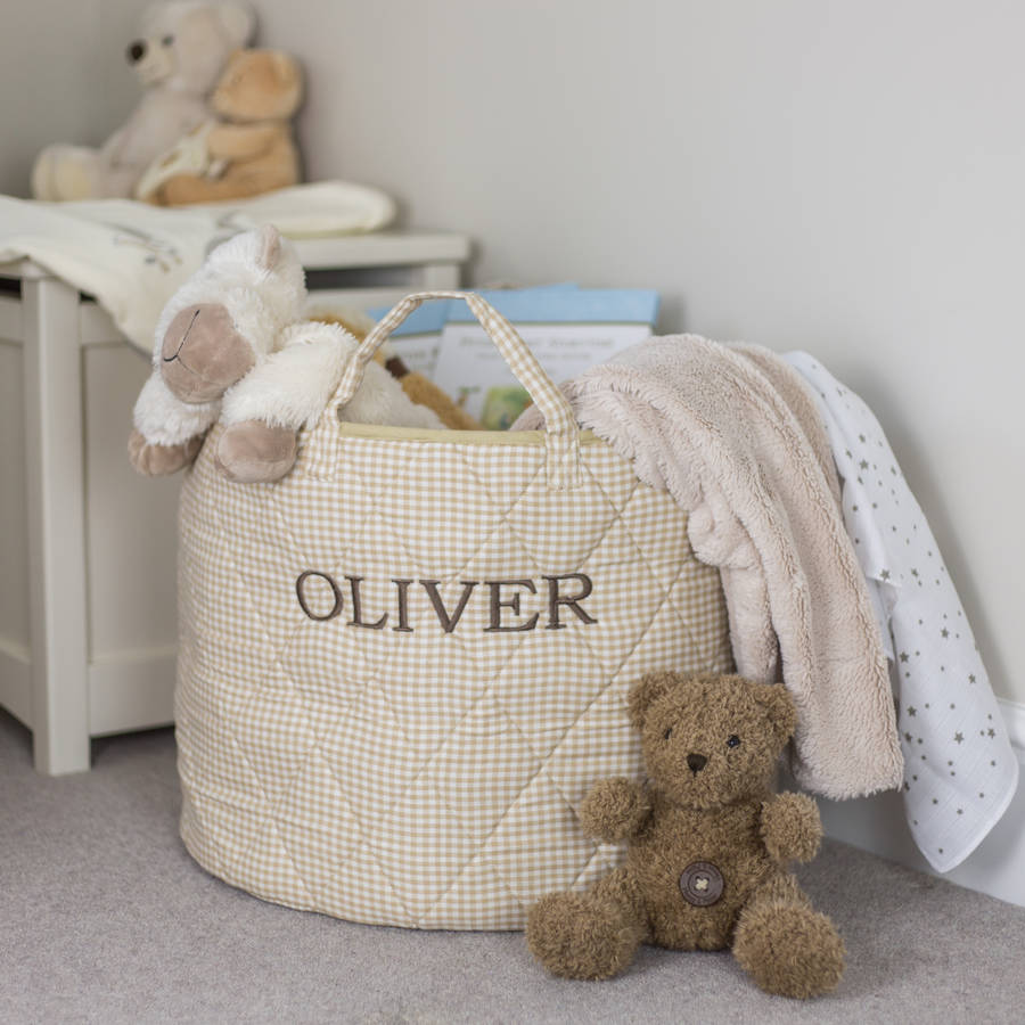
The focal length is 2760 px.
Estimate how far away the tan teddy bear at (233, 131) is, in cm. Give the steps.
Opposite edges: (286, 53), (170, 207)
Actual size ≈ 18.7 cm
Apparent size = sqrt((286 - 170)^2 + (207 - 53)^2) = 193 px
Depth = focal length * actual size / apparent size = 2760 * 18.7 / 193 = 267.4 cm
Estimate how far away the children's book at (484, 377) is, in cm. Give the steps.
Opposite edges: (467, 413), (656, 292)
Actual size ≈ 19.0 cm
Apparent size = sqrt((656 - 467)^2 + (413 - 292)^2) = 224 px
Depth = focal length * actual size / apparent size = 2760 * 19.0 / 224 = 234.1 cm
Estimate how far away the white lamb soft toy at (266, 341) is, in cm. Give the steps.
Opposite edges: (132, 427), (442, 425)
Actual size ≈ 22.5 cm
Apparent size = sqrt((442 - 132)^2 + (427 - 425)^2) = 310 px
Depth = focal length * actual size / apparent size = 2760 * 22.5 / 310 = 200.3 cm
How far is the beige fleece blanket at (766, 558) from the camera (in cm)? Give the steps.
Opposite edges: (632, 346), (900, 783)
Actual size ≈ 36.7 cm
Apparent size = sqrt((900 - 632)^2 + (783 - 346)^2) = 513 px
Depth = focal length * actual size / apparent size = 2760 * 36.7 / 513 = 197.5 cm
